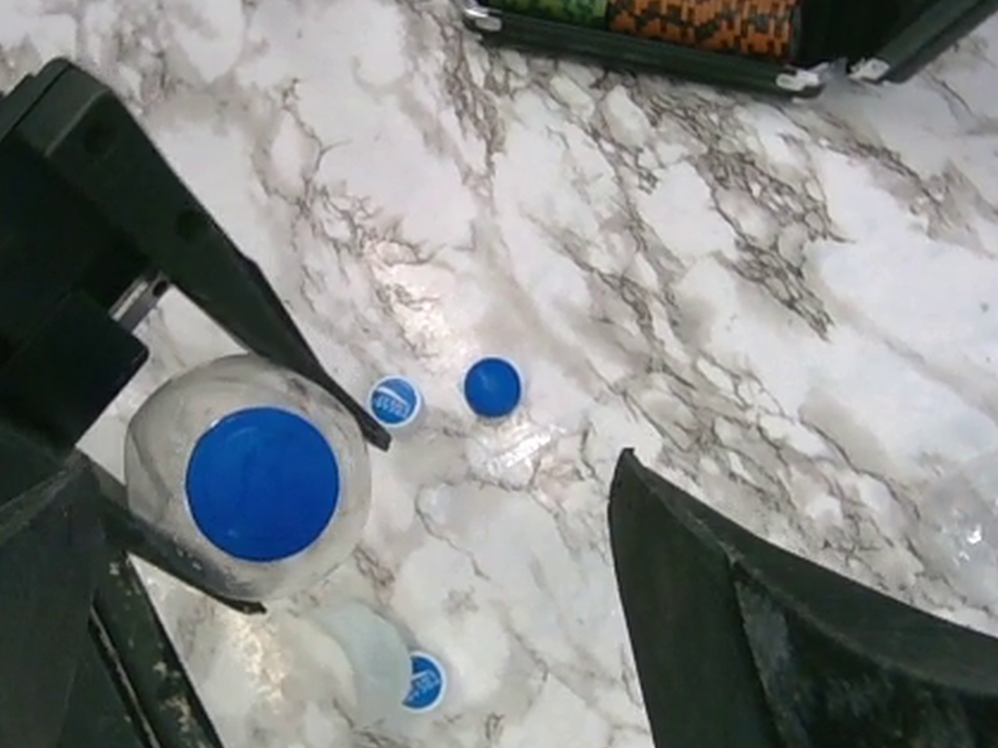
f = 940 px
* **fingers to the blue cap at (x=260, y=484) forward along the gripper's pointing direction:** 0.015 metres
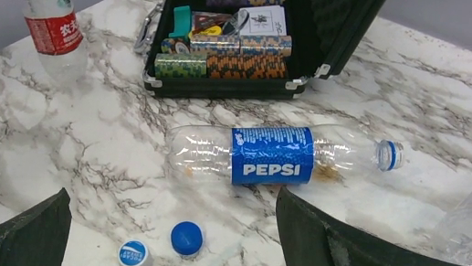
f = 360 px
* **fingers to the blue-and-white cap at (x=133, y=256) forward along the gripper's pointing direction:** 0.059 metres
